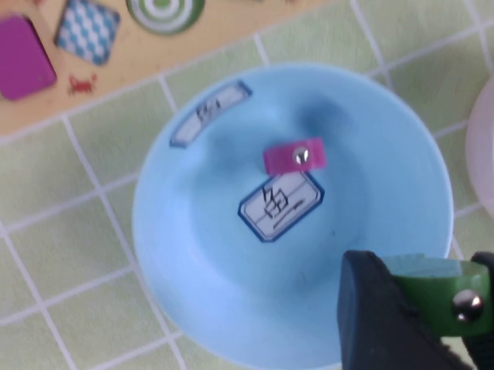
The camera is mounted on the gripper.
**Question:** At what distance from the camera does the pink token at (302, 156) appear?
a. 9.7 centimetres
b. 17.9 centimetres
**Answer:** b

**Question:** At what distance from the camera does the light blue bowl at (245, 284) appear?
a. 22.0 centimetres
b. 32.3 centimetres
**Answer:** a

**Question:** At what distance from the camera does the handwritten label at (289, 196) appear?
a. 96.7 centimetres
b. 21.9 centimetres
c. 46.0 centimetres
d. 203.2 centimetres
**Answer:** b

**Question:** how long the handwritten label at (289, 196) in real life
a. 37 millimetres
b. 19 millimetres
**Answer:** a

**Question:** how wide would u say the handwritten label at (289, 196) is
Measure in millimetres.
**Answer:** 24 millimetres

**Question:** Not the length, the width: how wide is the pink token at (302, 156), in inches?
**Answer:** 0.4 inches

